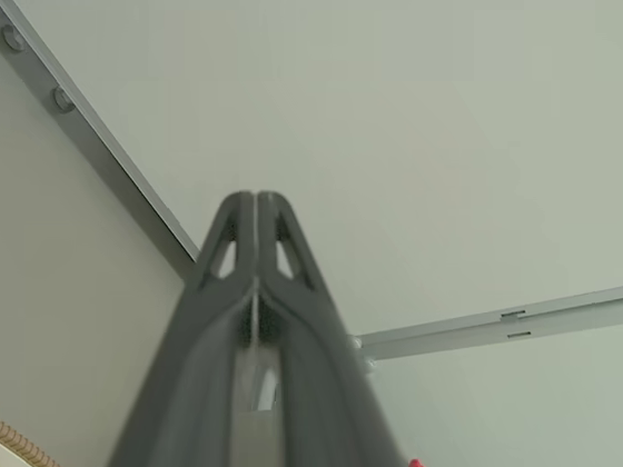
What's the depth of the spot at pixel x=198, y=68 in this frame? Round it. Reply in plain English. Relative to the camera, the spot at pixel x=198, y=68 sits at a depth of 62 cm.
Depth order question: does the spot at pixel x=354, y=132 come after the spot at pixel x=462, y=31 going away from the camera? Reply YES or NO. YES.
Estimate depth: the spot at pixel x=403, y=336. Round it. Reply in plain English. From where the picture was taken, the spot at pixel x=403, y=336 is about 92 cm away.
Which of the spot at pixel x=404, y=208 or the spot at pixel x=498, y=343 is the shorter distance from the camera? Reply in plain English. Checking the spot at pixel x=404, y=208 against the spot at pixel x=498, y=343, the one with less depth is the spot at pixel x=404, y=208.
